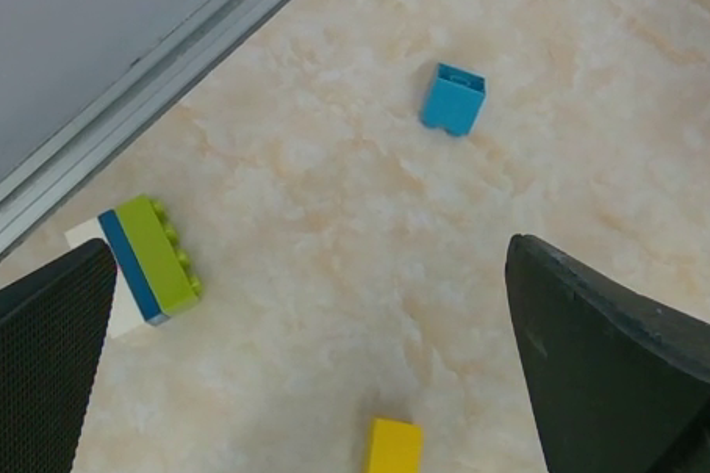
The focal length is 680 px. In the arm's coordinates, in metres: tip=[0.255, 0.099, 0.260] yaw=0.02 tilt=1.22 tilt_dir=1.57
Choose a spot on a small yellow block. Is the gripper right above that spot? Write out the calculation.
Small yellow block: pixel (398, 437)
Going straight down, the gripper lands at: (278, 351)
Error right in the picture: about 0.062 m
Error up in the picture: about -0.044 m
Picture right, in the arm's axes = (cos(yaw), sin(yaw)) = (cos(0.02), sin(0.02)) = (1.000, 0.020)
Picture up, in the arm's axes = (-sin(yaw), cos(yaw)) = (-0.020, 1.000)
Move = error right * picture right + error up * picture up = 0.062 * (1.000, 0.020) + (-0.044) * (-0.020, 1.000) = (0.063, -0.043) m
Target = tip + move = (0.255, 0.099) + (0.063, -0.043) = (0.318, 0.056) m
Length of the move = sqrt(0.063^2 + (-0.043)^2) = 0.076 m
Lined up (within 0.02 m)? 0.076 >= 0.02, so no
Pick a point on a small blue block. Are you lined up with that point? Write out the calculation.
Small blue block: pixel (457, 93)
Going straight down, the gripper lands at: (278, 351)
Error right in the picture: about 0.102 m
Error up in the picture: about 0.146 m
Picture right, in the arm's axes = (cos(yaw), sin(yaw)) = (cos(0.02), sin(0.02)) = (1.000, 0.020)
Picture up, in the arm's axes = (-sin(yaw), cos(yaw)) = (-0.020, 1.000)
Move = error right * picture right + error up * picture up = 0.102 * (1.000, 0.020) + 0.146 * (-0.020, 1.000) = (0.099, 0.148) m
Target = tip + move = (0.255, 0.099) + (0.099, 0.148) = (0.354, 0.247) m
Length of the move = sqrt(0.099^2 + 0.148^2) = 0.178 m
Lined up (within 0.02 m)? 0.178 >= 0.02, so no
